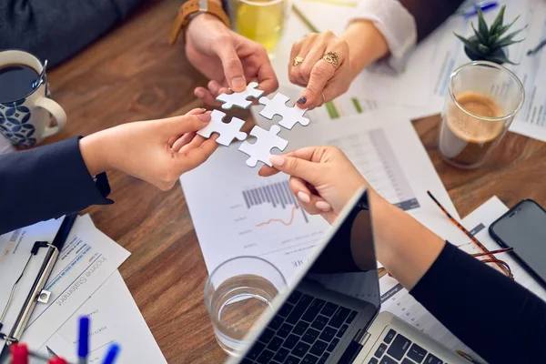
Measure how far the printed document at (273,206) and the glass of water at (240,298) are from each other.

about 10.1 cm

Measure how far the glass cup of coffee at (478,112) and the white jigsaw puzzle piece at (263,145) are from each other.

about 22.5 cm

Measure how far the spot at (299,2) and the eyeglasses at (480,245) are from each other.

about 35.0 cm

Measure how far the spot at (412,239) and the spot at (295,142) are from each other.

about 17.7 cm

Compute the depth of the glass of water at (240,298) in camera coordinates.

about 72.8 cm

